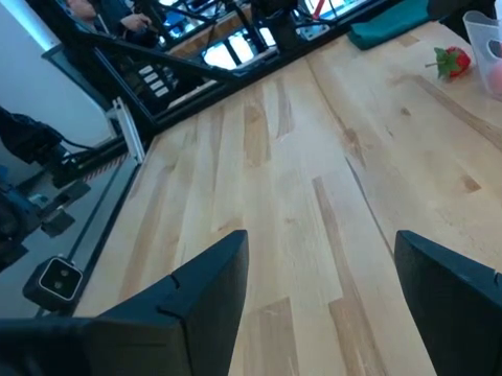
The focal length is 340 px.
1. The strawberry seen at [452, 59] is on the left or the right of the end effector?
Right
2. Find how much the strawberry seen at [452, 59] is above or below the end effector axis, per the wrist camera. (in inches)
2.3 inches up
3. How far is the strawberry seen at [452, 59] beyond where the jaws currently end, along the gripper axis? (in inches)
About 12.7 inches
